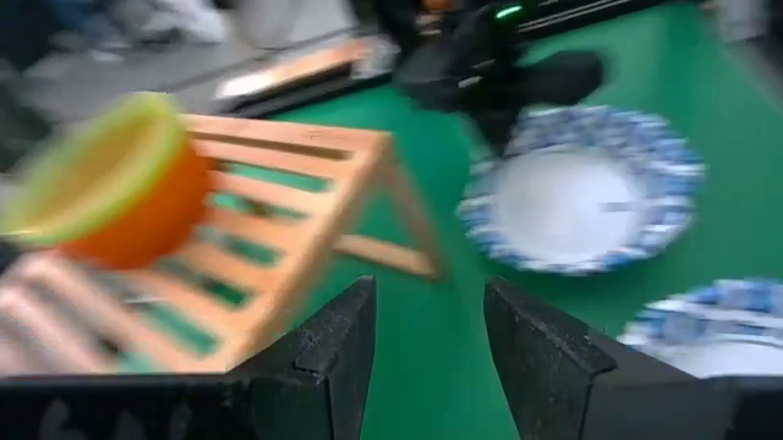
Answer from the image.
- Does the orange-red bowl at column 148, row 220 lie left or right of the jaws? Return JSON.
- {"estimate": "left"}
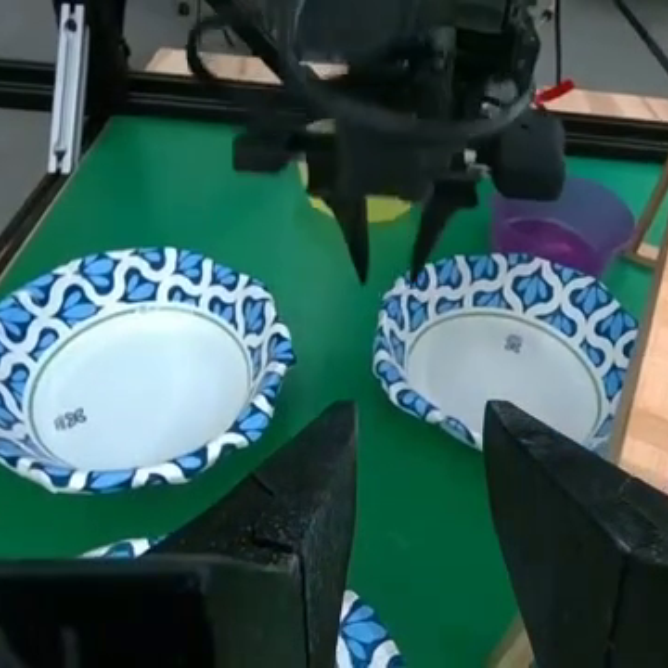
- Does the patterned bowl at column 509, row 353 lie left or right of the jaws? Return JSON.
- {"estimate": "right"}
